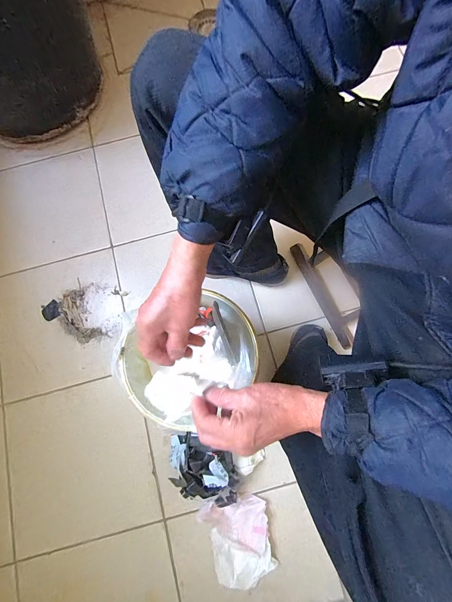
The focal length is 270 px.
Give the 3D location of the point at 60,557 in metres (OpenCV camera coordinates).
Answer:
(-0.344, 0.533, 0.559)

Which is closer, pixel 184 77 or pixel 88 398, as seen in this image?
pixel 184 77

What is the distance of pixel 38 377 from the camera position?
0.65 meters

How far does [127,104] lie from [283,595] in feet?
4.31

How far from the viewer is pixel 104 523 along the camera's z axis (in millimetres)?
577

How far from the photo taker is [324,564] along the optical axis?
0.57 metres

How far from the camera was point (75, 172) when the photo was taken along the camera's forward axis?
0.77 meters

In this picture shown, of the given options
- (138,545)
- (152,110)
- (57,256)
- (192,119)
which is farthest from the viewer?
(57,256)

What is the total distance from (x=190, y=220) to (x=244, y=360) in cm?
21.9

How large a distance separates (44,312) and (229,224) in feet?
2.03

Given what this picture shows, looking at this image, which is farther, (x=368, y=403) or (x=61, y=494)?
(x=61, y=494)

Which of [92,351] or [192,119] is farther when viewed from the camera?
[92,351]

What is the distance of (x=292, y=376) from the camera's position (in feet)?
1.74

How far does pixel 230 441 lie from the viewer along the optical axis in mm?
271

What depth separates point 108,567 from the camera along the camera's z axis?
0.56 m

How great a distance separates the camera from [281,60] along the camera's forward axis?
0.726ft

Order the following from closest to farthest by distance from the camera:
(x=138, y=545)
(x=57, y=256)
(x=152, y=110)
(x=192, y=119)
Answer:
(x=192, y=119) → (x=152, y=110) → (x=138, y=545) → (x=57, y=256)

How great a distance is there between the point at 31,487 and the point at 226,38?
0.87 metres

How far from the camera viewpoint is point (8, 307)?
698 mm

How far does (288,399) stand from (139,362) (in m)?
0.29

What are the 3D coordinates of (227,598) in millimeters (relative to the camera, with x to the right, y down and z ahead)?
(4, 592, 535)

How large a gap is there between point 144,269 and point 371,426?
60.8 centimetres

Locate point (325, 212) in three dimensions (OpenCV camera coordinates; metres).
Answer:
(0.132, -0.117, 0.356)
